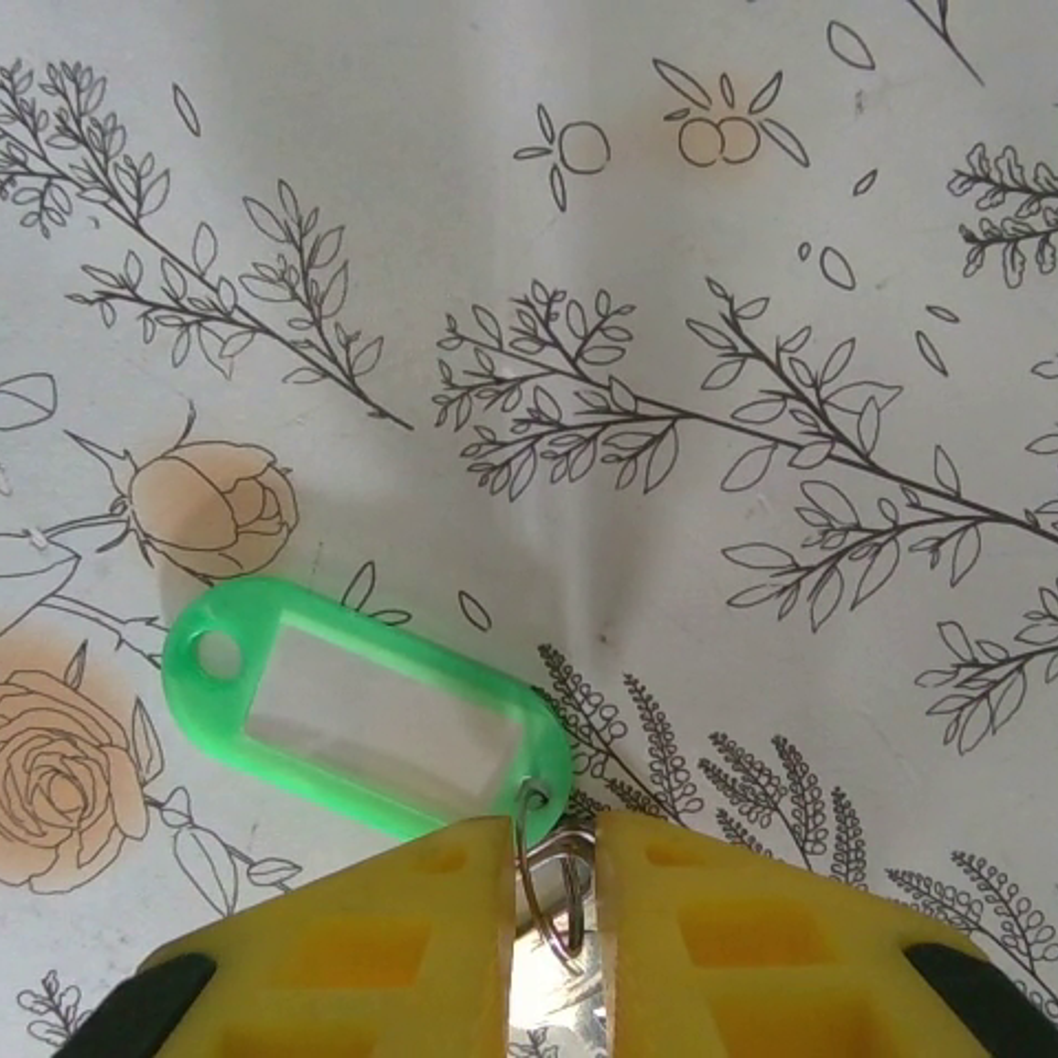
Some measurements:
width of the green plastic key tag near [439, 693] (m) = 0.023
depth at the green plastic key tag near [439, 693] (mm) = 99
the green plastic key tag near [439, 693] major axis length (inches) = 1.9
